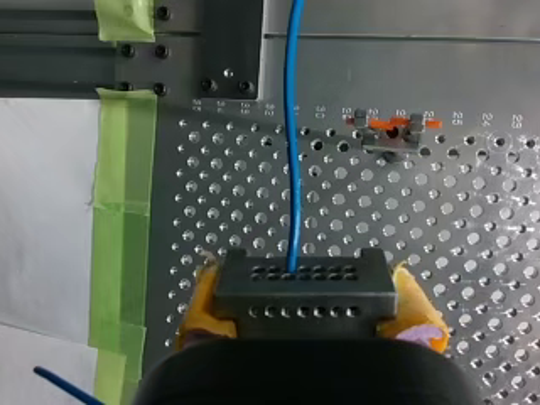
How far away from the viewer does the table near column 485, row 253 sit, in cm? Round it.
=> The camera is 36 centimeters from the table near column 485, row 253.
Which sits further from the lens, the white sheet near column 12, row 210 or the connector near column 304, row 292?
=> The white sheet is the farther one.
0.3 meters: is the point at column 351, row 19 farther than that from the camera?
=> yes
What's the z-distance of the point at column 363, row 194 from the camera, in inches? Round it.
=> Approximately 15 inches.
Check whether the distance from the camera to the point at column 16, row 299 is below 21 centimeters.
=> no
